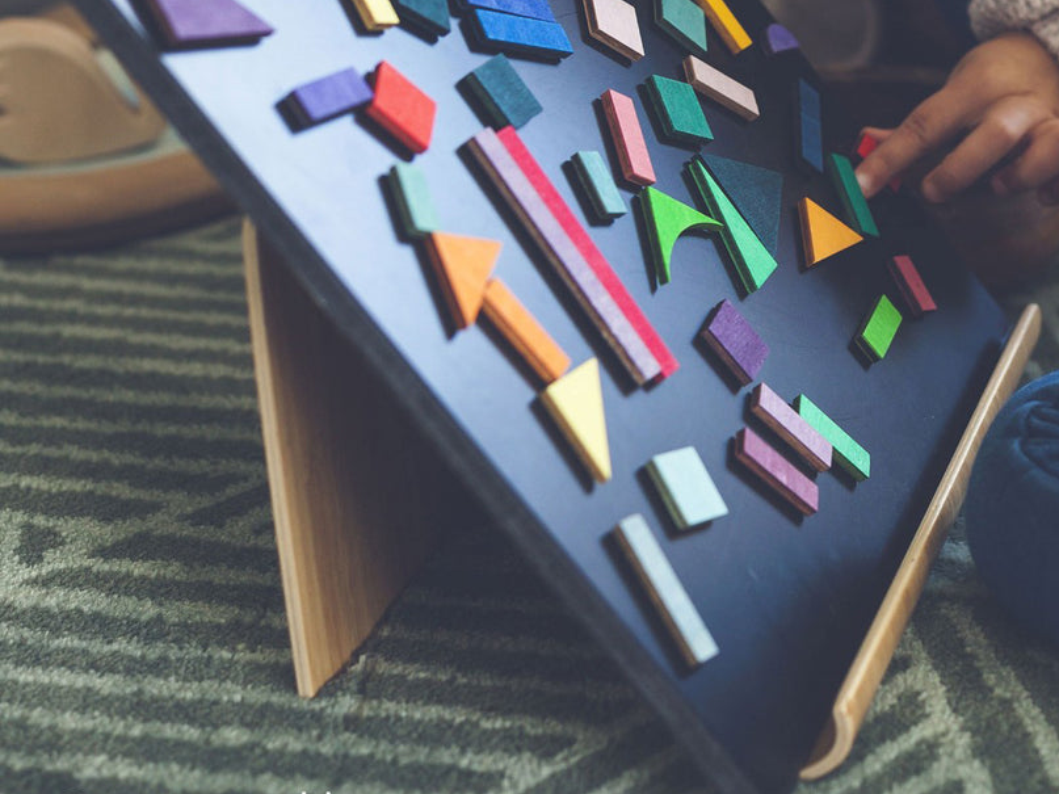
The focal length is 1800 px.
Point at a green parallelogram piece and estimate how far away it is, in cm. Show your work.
Pixel: (734, 231)
Edges: (692, 160), (763, 282)
Size in the image = √((763 - 692)² + (282 - 160)²) = 141 px
Actual size ≈ 5.8 cm
Distance = focal length · actual size / size in the image = 1800 · 5.8 / 141 = 74.0 cm
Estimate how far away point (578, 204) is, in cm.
68.3
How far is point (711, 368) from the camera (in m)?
0.698
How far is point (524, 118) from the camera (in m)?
0.679
